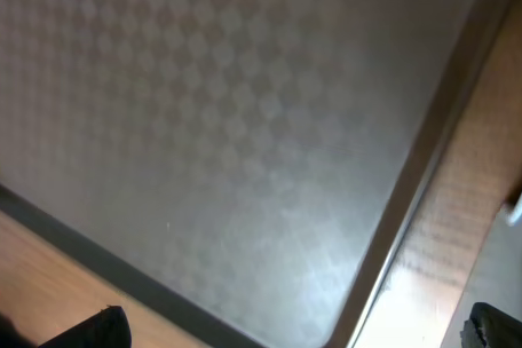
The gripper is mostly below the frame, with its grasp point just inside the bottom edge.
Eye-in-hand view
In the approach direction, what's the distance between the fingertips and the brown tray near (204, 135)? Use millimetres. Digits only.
145
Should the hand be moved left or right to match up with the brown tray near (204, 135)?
left
